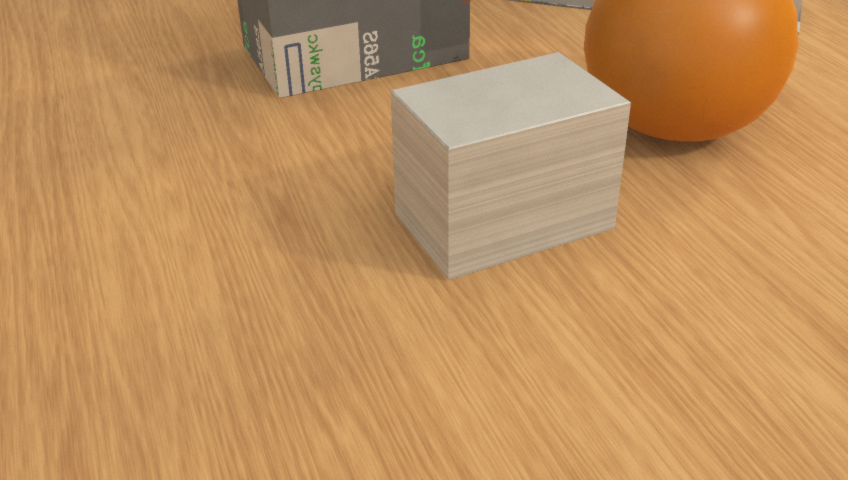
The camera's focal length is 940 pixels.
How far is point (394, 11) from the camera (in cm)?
42.8
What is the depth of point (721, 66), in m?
0.343
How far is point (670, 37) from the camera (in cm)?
34.3
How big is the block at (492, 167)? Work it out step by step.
True size ≈ 8.4 cm
Edges: (394, 190), (625, 138)
Size in pixels = sqrt((625 - 394)^2 + (190 - 138)^2) = 237 px
